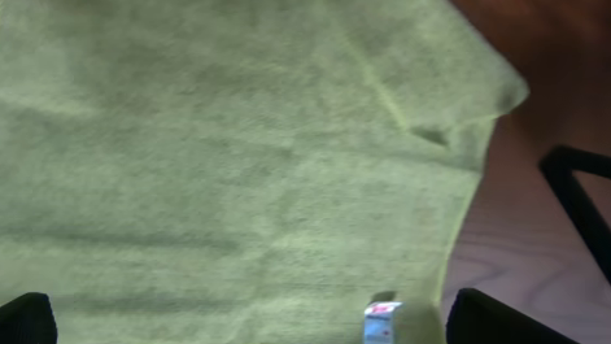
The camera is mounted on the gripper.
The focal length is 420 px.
Is the cloth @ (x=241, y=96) at a distance of less than 10 centimetres from the tips of the gripper fingers? (yes/no)
no
